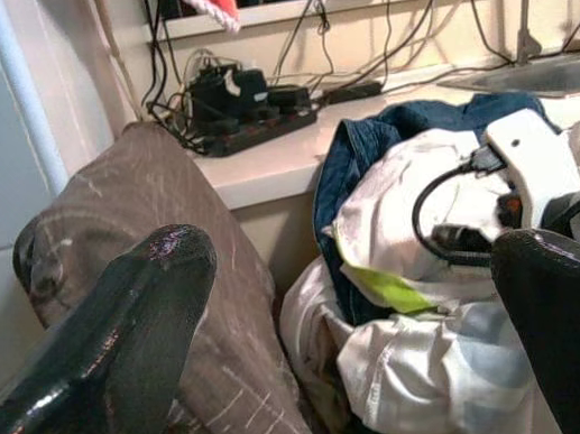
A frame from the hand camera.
the yellow-green strip seen at (384, 284) distance from lens (inches) = 14.7
the spot at (298, 341) distance from lens (inches) = 18.1
the spot at (309, 296) distance from lens (inches) = 17.9
the spot at (267, 5) distance from lens (inches) = 39.3
the spot at (290, 81) distance from lens (inches) = 41.8
